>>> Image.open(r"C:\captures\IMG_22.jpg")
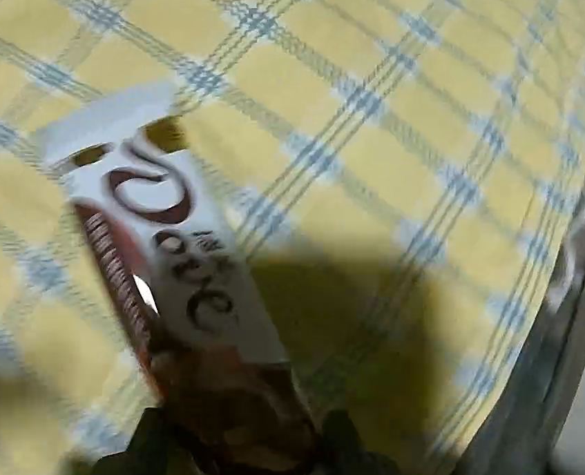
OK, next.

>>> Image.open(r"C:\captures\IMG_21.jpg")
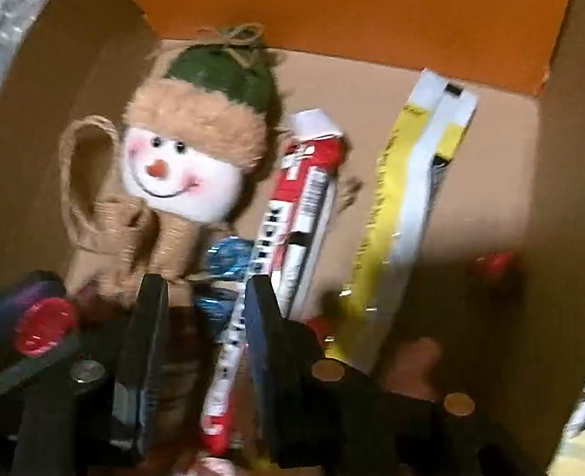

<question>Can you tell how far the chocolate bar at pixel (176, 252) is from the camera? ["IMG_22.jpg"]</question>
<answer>The chocolate bar at pixel (176, 252) has a depth from the camera of 11.7 cm.</answer>
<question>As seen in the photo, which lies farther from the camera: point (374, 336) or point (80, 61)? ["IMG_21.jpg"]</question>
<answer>When point (374, 336) and point (80, 61) are compared by camera distance, the farther is point (80, 61).</answer>
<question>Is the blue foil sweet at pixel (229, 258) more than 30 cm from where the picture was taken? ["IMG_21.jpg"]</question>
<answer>No</answer>
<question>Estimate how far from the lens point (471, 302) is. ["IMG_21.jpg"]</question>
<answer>The camera sees point (471, 302) at a depth of 18.4 cm.</answer>
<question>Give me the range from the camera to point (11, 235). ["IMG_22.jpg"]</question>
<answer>The camera sees point (11, 235) at a depth of 12.1 cm.</answer>
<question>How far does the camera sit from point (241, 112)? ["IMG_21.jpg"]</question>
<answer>By my estimate, point (241, 112) is 19.2 cm from the camera.</answer>
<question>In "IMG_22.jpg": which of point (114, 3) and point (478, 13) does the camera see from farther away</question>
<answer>From the camera's viewpoint, the farther of point (114, 3) and point (478, 13) is point (478, 13).</answer>
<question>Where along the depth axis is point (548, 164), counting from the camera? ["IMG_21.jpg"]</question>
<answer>By my estimate, point (548, 164) is 16.4 cm from the camera.</answer>
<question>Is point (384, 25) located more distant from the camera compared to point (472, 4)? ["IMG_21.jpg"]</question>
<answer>Yes</answer>
